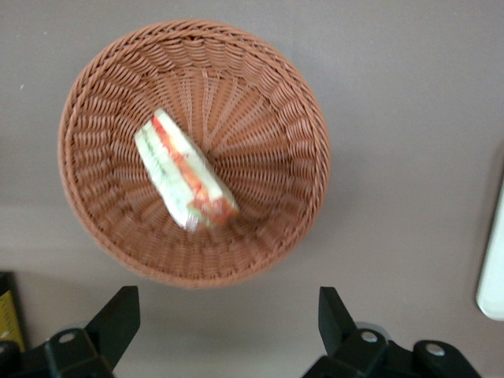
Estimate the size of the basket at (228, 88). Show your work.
Physical size ~ 28.8 cm
Edge pixels: (97, 56), (291, 250)
Size in pixels = sqrt((291 - 97)**2 + (250 - 56)**2) = 274 px
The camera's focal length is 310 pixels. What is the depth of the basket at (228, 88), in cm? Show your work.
Distance = focal length * physical size / size in pixels = 310 * 28.8 / 274 = 32.6 cm
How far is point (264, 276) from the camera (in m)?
0.43
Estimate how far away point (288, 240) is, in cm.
35.6
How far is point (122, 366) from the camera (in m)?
0.48
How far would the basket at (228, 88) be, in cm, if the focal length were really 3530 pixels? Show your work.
Distance = focal length * physical size / size in pixels = 3530 * 28.8 / 274 = 371.0 cm
